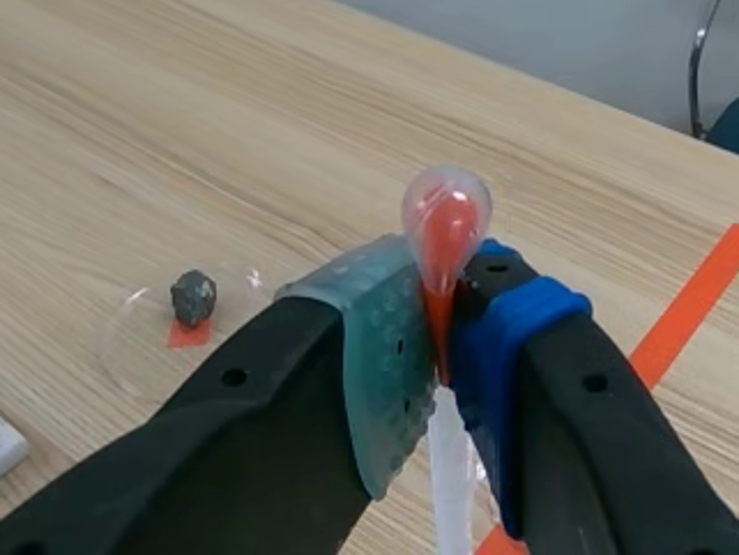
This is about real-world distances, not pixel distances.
straight-line distance the spot at pixel (x=599, y=74) to the spot at pixel (x=406, y=332): 1188 millimetres
foreground pick, the spot at pixel (x=484, y=24) vs the spot at pixel (x=178, y=160): the spot at pixel (x=178, y=160)
camera range to the spot at pixel (x=599, y=74): 1217 millimetres
the spot at pixel (x=477, y=1) camera distance: 1170 millimetres
the spot at pixel (x=406, y=332) z distance from camera: 109 millimetres
direct distance the spot at pixel (x=143, y=461)–the spot at pixel (x=611, y=213): 487 millimetres
estimated 3D distance, the spot at pixel (x=178, y=160) to the spot at pixel (x=484, y=24): 701 millimetres
